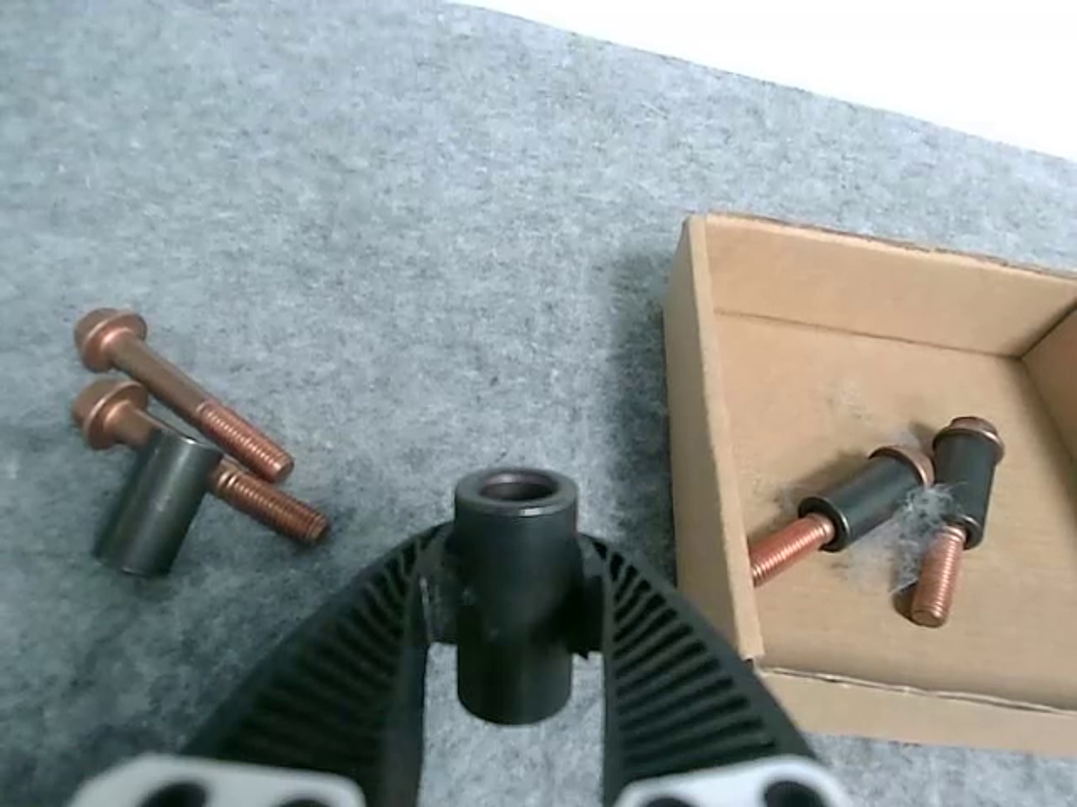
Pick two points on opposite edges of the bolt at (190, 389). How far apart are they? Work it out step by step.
Actual size: about 6.5 cm
Edge pixels: (79, 320), (275, 442)
Apparent size = sqrt((275 - 79)^2 + (442 - 320)^2) = 231 px
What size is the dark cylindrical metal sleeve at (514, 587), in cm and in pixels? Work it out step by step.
Actual size: about 3.9 cm
Edge pixels: (514, 469), (514, 723)
Apparent size = 723 - 469 = 254 px
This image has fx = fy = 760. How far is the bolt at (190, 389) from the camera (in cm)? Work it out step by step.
Depth = focal length * actual size / apparent size = 760 * 6.5 / 231 = 21.4 cm
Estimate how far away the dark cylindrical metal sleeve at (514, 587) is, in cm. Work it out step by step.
Depth = focal length * actual size / apparent size = 760 * 3.9 / 254 = 11.7 cm
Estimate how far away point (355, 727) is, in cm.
8.1
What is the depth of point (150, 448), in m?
0.186
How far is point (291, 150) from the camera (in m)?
0.297
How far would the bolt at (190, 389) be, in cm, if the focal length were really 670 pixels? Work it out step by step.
Depth = focal length * actual size / apparent size = 670 * 6.5 / 231 = 18.9 cm
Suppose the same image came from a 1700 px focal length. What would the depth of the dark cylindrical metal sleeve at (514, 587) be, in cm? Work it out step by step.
Depth = focal length * actual size / apparent size = 1700 * 3.9 / 254 = 26.1 cm
